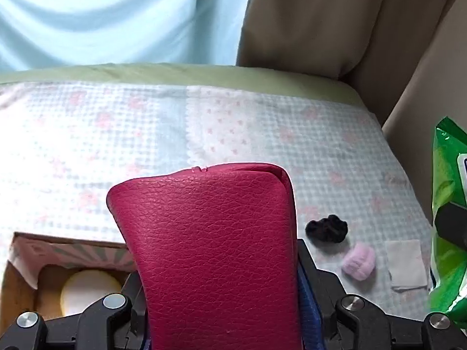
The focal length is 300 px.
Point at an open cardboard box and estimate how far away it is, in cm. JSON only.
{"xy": [34, 266], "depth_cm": 38.9}
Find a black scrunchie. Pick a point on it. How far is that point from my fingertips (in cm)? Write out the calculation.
Where the fingertips would meet: pixel (234, 248), depth ≈ 13.1 cm
Black scrunchie: pixel (328, 230), depth ≈ 51.8 cm
Forward = object depth − fingertip depth = 51.8 − 13.1 = 38.7 cm
Right of the fingertips ≈ 16.8 cm
Down from the fingertips ≈ 7.5 cm
Total distance = √(forward² + right² + down²) = √(38.7² + 16.8² + 7.5²) = 42.9 cm
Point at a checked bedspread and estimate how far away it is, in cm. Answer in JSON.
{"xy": [38, 163], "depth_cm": 54.3}
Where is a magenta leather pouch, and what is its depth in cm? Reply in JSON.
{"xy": [220, 291], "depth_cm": 8.1}
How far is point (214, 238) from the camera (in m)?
0.087
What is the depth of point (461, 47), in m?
0.616
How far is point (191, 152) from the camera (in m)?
0.628
